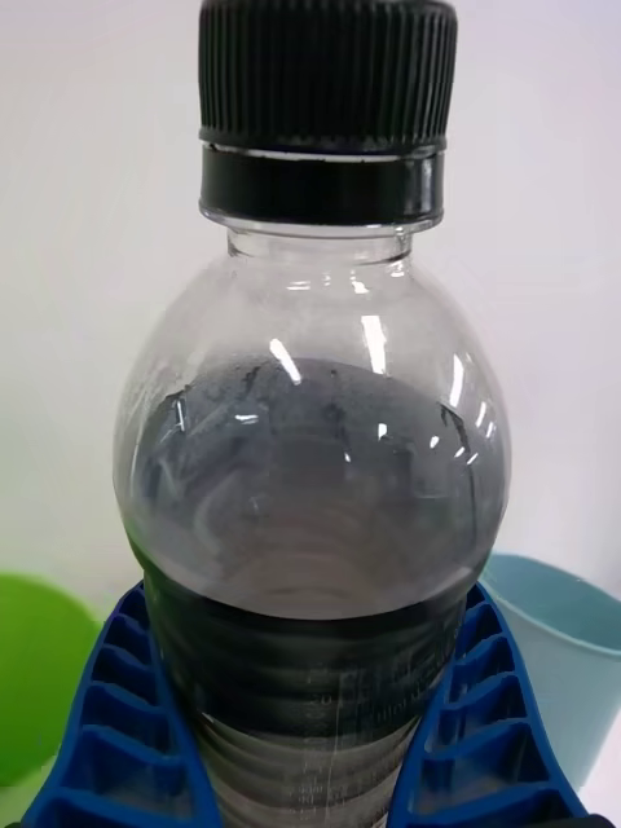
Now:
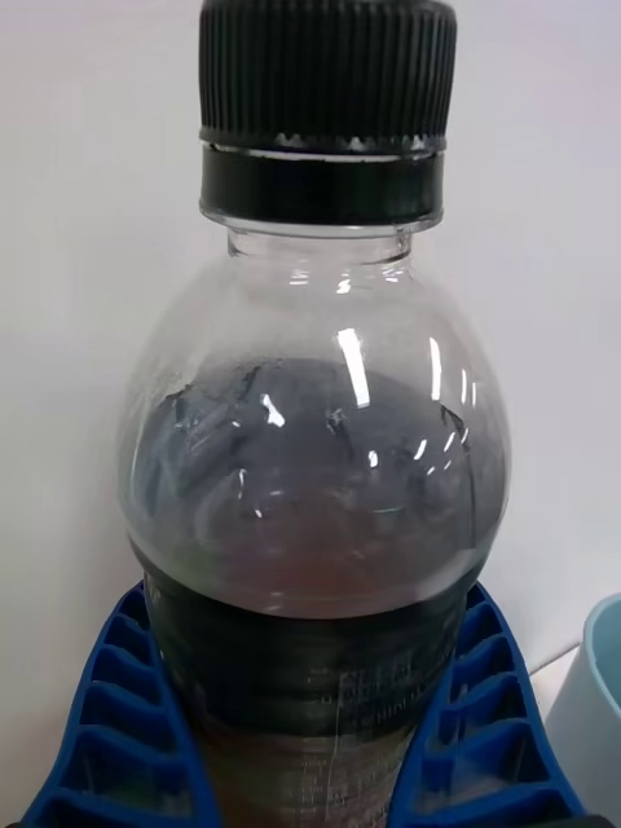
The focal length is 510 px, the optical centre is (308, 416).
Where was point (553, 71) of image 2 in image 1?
[460, 274]
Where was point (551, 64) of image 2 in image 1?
[459, 271]
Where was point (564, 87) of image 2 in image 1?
[466, 280]
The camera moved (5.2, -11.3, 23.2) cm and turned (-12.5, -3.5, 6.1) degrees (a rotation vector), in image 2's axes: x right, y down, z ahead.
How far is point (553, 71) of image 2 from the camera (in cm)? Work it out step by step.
In image 1: (460, 274)
Lens distortion: small
With the camera's turn undone = (460, 274) rotated by (12.5, 3.5, -6.1) degrees = (487, 120)
Parallax in x = 487 − 553 = -66 px
Pixels from centre = 487 − 308 = 179 px
Depth = (focal length × move right − pixels from centre × move ahead) ÷ parallax = (510 × 5.2 − 179 × 23.2) ÷ (-66) = (2652 − 4152.8) ÷ (-66) = -1500.8 ÷ (-66) = 22.7 cm
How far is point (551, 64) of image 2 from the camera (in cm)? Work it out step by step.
In image 1: (459, 271)
Lens distortion: small
With the camera's turn undone = (459, 271) rotated by (12.5, 3.5, -6.1) degrees = (486, 116)
Parallax in x = 486 − 551 = -65 px
Pixels from centre = 486 − 308 = 178 px
Depth = (focal length × move right − pixels from centre × move ahead) ÷ parallax = (510 × 5.2 − 178 × 23.2) ÷ (-65) = (2652 − 4129.6) ÷ (-65) = -1477.6 ÷ (-65) = 22.7 cm
